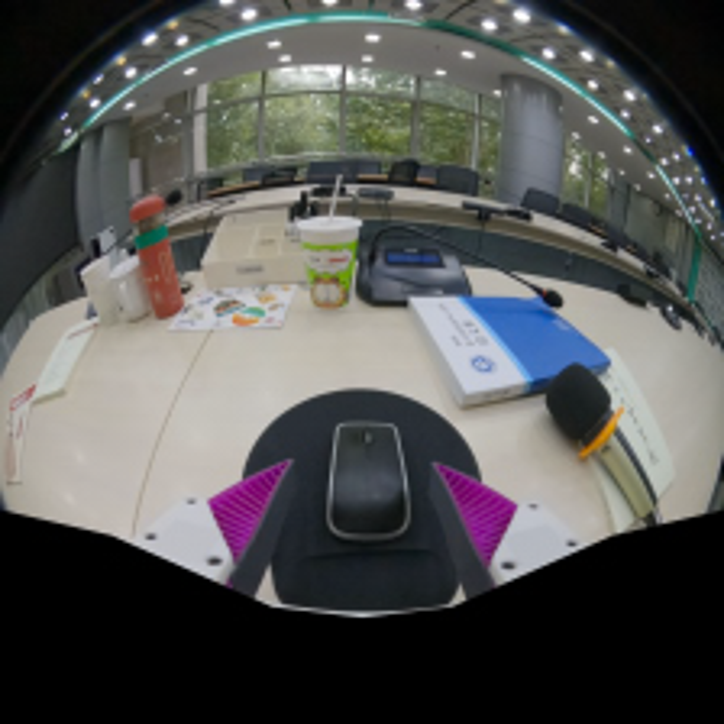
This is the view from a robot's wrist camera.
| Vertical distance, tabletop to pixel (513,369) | 2.8 centimetres |
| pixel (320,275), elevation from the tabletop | 6.5 centimetres |
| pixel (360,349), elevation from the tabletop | 0.0 centimetres |
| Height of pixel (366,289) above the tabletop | 1.9 centimetres |
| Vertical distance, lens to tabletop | 22.7 centimetres |
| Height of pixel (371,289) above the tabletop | 2.2 centimetres |
